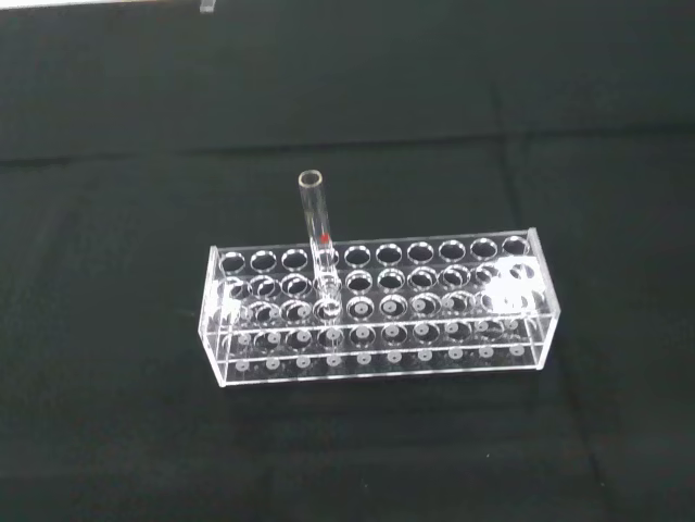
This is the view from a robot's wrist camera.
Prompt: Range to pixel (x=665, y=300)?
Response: Pixel (x=665, y=300) lies at roughly 553 millimetres from the camera.

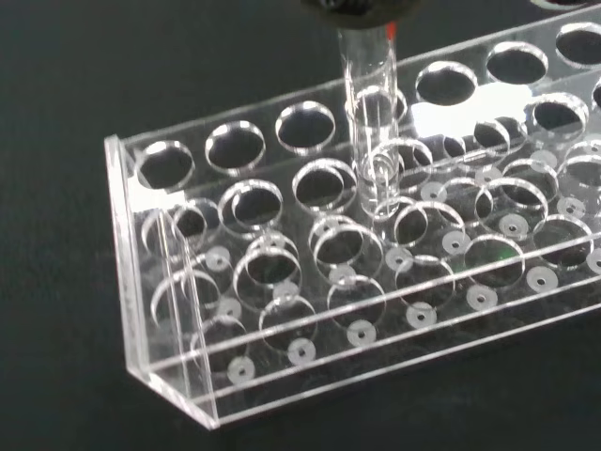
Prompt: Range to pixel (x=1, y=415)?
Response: Pixel (x=1, y=415) lies at roughly 228 millimetres from the camera.

